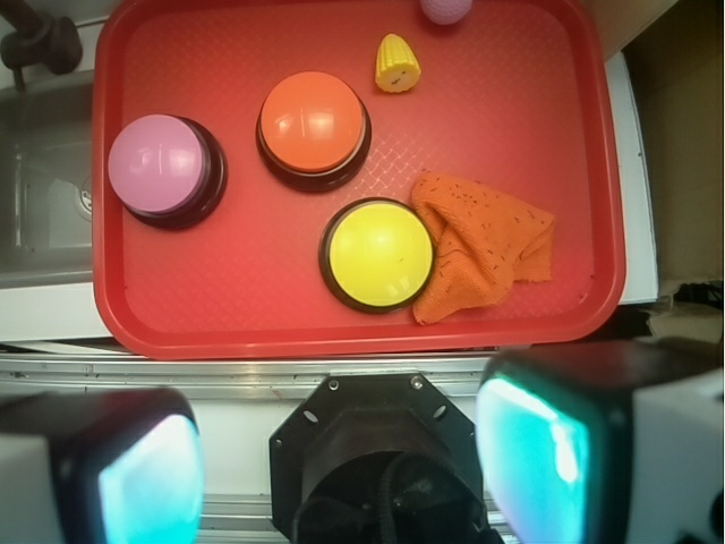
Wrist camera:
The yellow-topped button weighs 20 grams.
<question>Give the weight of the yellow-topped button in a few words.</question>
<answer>20 grams</answer>
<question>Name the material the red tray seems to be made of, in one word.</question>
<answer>Plastic</answer>
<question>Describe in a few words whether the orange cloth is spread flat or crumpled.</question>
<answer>Crumpled and loosely folded</answer>
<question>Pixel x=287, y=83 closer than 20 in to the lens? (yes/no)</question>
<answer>Yes</answer>
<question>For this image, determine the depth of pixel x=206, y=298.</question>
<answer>Approx. 11.2 in</answer>
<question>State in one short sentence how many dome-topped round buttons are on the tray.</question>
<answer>There are three round buttons on the tray.</answer>
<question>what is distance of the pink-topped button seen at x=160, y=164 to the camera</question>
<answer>Approx. 10.2 in</answer>
